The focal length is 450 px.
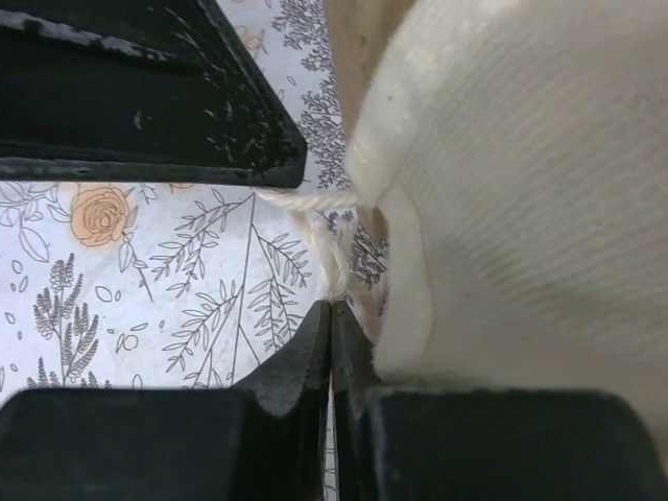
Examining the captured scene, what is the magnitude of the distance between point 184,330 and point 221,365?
21 mm

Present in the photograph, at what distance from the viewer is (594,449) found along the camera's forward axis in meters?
0.030

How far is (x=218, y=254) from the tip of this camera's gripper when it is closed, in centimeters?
5.7

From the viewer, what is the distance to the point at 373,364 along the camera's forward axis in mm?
90

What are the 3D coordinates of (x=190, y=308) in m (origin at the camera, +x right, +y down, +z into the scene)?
(-0.056, 0.022, 0.175)

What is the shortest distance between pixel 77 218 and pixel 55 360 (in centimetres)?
5.9

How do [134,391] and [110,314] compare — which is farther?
[110,314]

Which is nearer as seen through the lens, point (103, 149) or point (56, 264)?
point (103, 149)

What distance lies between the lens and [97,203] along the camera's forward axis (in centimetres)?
19.1

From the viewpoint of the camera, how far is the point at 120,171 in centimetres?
8.5

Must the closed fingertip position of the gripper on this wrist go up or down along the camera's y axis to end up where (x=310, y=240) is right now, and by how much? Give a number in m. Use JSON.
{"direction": "up", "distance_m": 0.024}

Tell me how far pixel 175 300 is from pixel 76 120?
10.5 centimetres

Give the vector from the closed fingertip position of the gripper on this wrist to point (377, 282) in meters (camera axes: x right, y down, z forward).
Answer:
(0.017, -0.008, 0.019)

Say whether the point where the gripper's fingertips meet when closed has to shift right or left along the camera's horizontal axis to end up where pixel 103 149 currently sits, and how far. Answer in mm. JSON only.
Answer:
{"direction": "left", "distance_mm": 43}

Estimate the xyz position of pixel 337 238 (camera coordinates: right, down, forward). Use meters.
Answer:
(0.001, -0.005, 0.174)

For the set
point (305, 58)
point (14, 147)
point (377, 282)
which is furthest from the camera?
point (305, 58)

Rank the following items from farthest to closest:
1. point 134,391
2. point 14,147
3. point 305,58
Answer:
point 305,58
point 14,147
point 134,391

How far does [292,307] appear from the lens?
17.1 centimetres

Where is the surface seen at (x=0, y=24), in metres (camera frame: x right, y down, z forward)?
(-0.052, -0.035, 0.069)

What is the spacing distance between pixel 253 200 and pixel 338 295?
0.053 metres

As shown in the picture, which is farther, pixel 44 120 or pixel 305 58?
pixel 305 58

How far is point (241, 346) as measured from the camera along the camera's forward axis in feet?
0.553

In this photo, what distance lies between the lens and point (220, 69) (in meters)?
0.095

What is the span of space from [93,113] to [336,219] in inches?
4.13

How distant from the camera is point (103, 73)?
0.083 meters

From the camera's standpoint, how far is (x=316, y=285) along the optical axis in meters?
0.171
